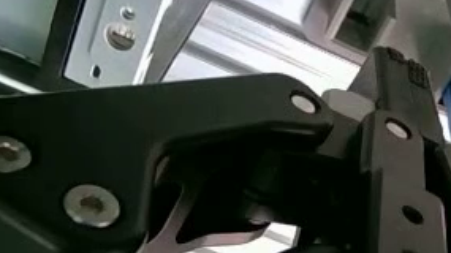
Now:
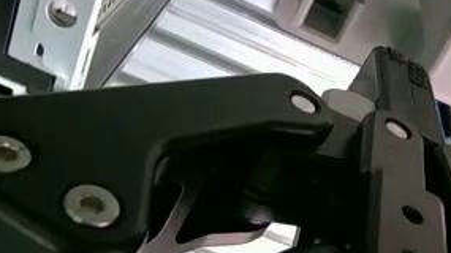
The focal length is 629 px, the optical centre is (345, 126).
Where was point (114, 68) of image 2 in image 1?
hidden
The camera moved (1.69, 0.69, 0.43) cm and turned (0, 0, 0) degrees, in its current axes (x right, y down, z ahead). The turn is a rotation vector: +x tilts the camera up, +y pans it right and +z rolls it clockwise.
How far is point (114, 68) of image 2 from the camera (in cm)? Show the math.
Match in image 1: hidden, so can't triangulate
Depth ≈ 26.7 cm
